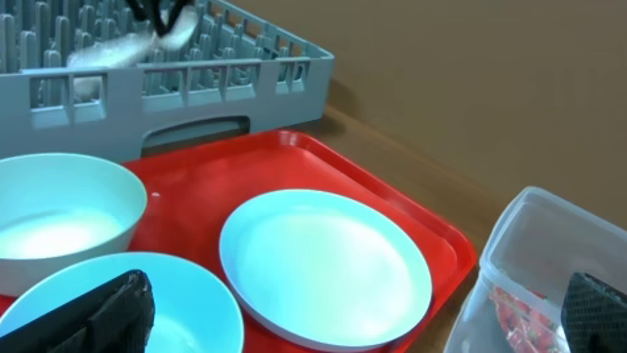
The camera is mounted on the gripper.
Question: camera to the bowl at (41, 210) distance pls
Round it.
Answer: 33 cm

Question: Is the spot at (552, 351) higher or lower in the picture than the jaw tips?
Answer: Lower

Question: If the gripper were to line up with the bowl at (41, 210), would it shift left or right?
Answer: Left

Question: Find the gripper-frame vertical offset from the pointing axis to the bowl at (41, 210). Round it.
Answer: 12 cm down

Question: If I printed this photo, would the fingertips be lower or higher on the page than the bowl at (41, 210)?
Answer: Lower

